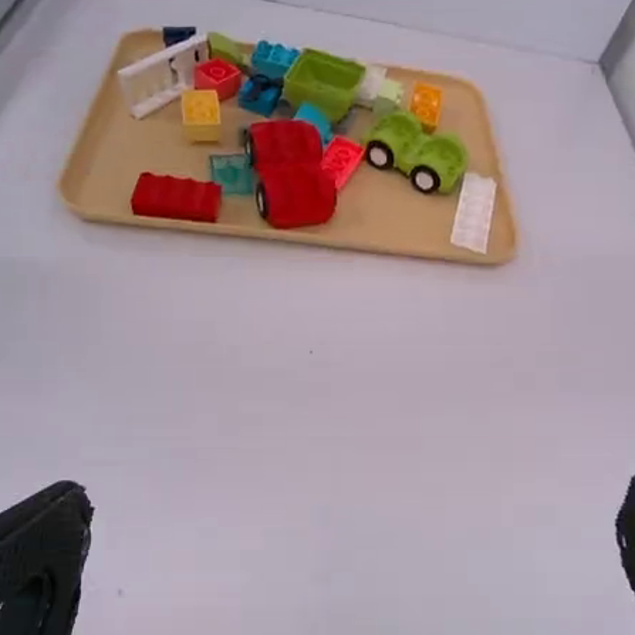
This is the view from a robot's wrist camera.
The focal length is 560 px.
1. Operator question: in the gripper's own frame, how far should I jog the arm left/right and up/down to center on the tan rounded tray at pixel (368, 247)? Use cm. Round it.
Right by 1 cm, then down by 8 cm.
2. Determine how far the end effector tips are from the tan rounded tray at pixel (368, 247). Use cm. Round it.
37 cm.
